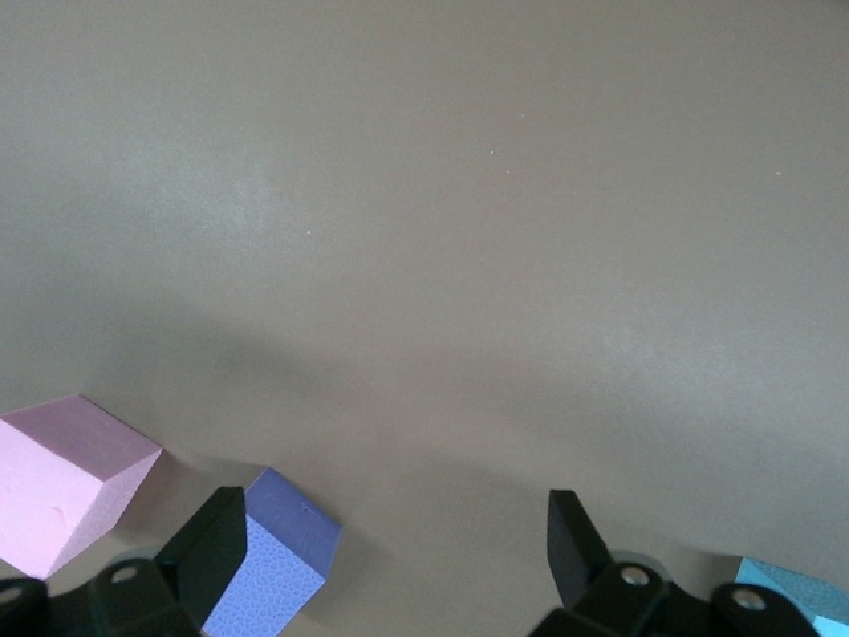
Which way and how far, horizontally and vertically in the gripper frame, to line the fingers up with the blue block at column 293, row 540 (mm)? left by 59 millimeters; down by 58 millimeters
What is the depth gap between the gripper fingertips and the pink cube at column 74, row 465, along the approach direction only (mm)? 84 millimeters
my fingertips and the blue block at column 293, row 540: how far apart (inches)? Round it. 5 inches
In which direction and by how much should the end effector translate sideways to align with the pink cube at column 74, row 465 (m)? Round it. left by 0.16 meters
